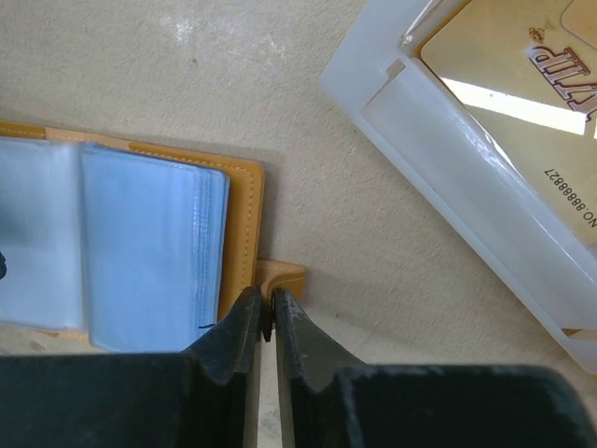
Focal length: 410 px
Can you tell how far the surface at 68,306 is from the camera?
181 millimetres.

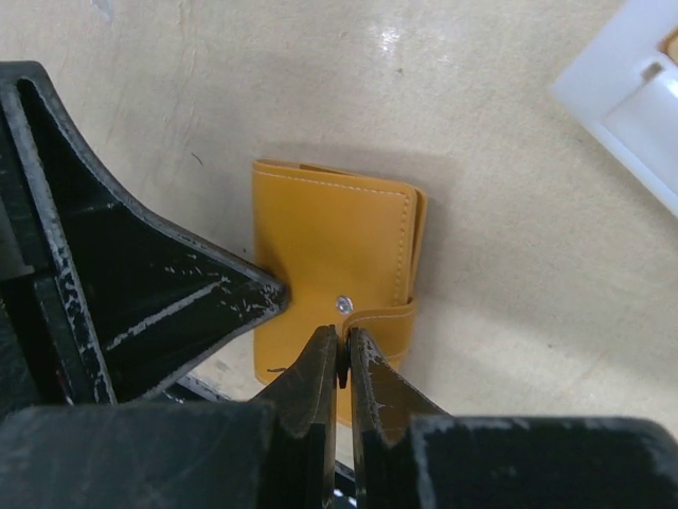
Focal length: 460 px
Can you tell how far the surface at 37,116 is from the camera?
115 millimetres.

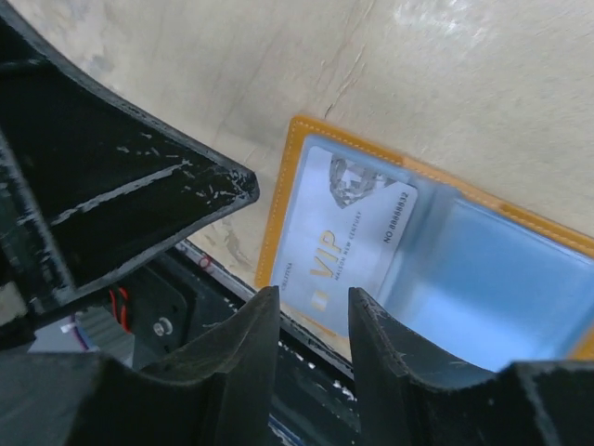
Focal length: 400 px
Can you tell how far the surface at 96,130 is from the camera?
124 millimetres.

